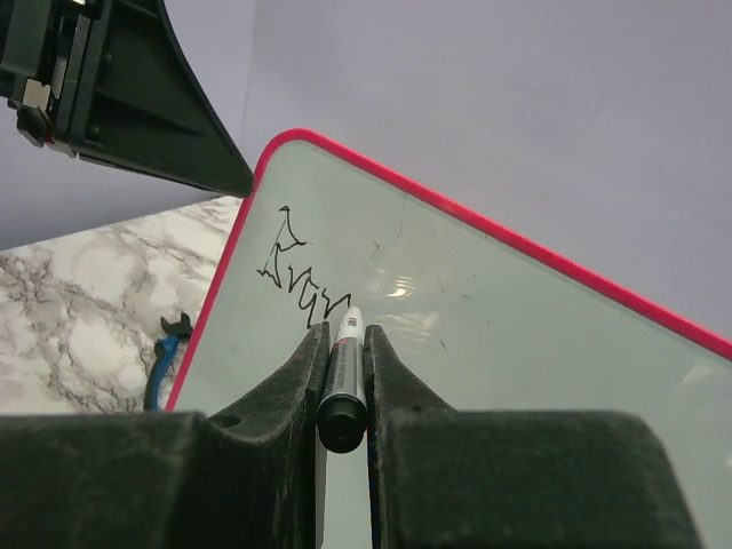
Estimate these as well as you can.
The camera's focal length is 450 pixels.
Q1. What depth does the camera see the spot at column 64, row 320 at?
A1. 445 millimeters

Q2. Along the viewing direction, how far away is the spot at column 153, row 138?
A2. 196 millimeters

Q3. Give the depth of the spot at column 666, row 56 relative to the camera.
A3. 445 millimeters

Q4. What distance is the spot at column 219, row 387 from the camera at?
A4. 264 millimeters

